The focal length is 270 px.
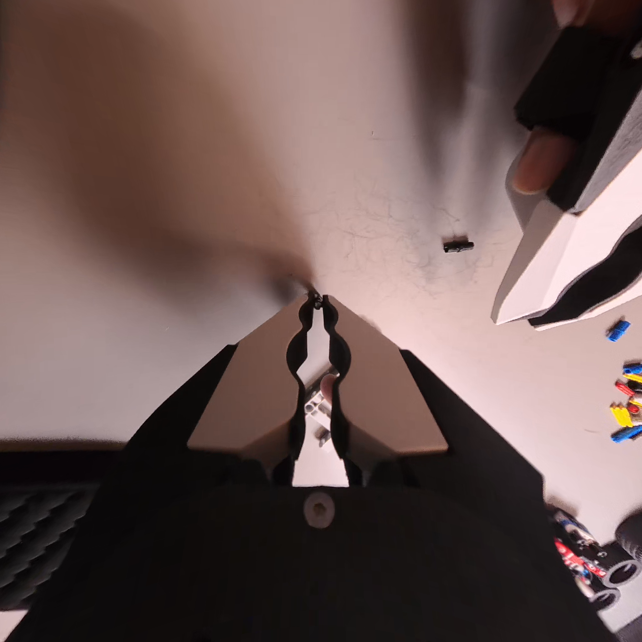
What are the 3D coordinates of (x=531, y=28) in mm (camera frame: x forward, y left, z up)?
(132, -103, 143)

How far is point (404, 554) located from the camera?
0.145 feet

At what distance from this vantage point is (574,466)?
0.23 m

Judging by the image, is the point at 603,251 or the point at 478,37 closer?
the point at 603,251

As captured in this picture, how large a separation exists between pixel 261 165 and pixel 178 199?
4.7cm

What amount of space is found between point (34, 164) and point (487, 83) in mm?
226

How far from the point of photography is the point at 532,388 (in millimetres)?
203

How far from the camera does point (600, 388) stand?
0.21m

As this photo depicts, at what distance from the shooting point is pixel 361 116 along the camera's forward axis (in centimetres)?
13.6

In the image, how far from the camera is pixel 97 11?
0.11 m

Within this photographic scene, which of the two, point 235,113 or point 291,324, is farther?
point 235,113

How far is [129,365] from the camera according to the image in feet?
0.54

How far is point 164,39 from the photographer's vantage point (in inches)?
4.69

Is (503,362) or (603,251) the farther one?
(503,362)

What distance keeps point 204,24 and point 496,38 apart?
0.453 ft

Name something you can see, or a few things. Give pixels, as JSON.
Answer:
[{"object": "small black pin", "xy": [317, 303]}]

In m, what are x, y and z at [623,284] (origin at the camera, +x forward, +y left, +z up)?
(0.103, -0.116, 0.014)

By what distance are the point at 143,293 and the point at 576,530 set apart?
0.38 meters
